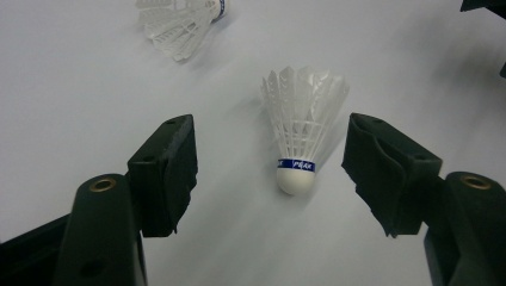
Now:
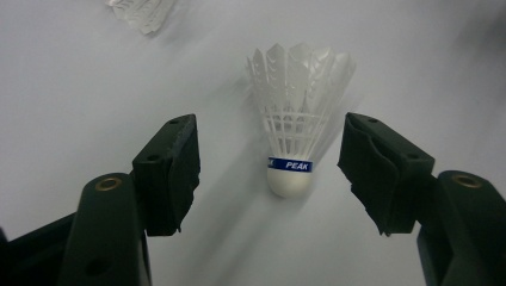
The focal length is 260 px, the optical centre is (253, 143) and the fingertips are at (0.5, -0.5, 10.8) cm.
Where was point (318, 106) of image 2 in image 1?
[320, 116]
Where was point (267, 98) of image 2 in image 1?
[279, 109]
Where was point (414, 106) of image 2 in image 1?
[401, 125]
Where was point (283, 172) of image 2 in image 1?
[291, 170]
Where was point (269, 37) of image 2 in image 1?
[279, 65]
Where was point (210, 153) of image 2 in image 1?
[226, 158]
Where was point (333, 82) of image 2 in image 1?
[332, 97]
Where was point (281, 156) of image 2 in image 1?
[289, 157]
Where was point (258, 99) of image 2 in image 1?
[270, 112]
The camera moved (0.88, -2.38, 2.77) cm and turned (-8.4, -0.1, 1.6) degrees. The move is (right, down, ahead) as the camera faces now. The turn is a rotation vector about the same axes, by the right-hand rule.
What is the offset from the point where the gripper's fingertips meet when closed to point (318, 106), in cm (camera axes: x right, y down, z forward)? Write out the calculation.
In image 1: (320, 116)
Lens distortion: small
With the camera's turn undone = (320, 116) rotated by (8.4, 0.1, -1.6) degrees = (321, 75)
Shift in y = 75 - 106 = -31 px
Pixels from centre = 75 - 143 = -68 px
Depth = (focal length * move down - pixels from centre * move ahead) / shift = (260 * (-2.38) - (-68) * 2.77) / (-31) = (-618.8 - (-188.36)) / (-31) = -430.44 / (-31) = 13.9 cm
Right of the camera = (x - centre x) * depth / focal length = (318 - 253) * 13.9 / 260 = 3.5 cm
Down from the camera = (y - centre y) * depth / focal length = (106 - 143) * 13.9 / 260 = -2.0 cm
Offset = (right, down, depth) - fingertips = (3.5, -2.0, 13.9) - (0.5, -0.5, 10.8) = (3.0, -1.5, 3.1) cm
Between the fingers? no
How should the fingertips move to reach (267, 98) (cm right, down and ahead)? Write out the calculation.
In image 1: (279, 109)
Lens distortion: small
With the camera's turn undone = (279, 109) rotated by (8.4, 0.1, -1.6) degrees = (279, 68)
Shift in y = 68 - 98 = -30 px
Pixels from centre = 68 - 143 = -75 px
Depth = (focal length * move down - pixels from centre * move ahead) / shift = (260 * (-2.38) - (-75) * 2.77) / (-30) = (-618.8 - (-207.75)) / (-30) = -411.05 / (-30) = 13.7 cm
Right of the camera = (x - centre x) * depth / focal length = (267 - 253) * 13.7 / 260 = 0.7 cm
Down from the camera = (y - centre y) * depth / focal length = (98 - 143) * 13.7 / 260 = -2.4 cm
Offset = (right, down, depth) - fingertips = (0.7, -2.4, 13.7) - (0.5, -0.5, 10.8) = (0.2, -1.9, 2.9) cm
Between the fingers? no
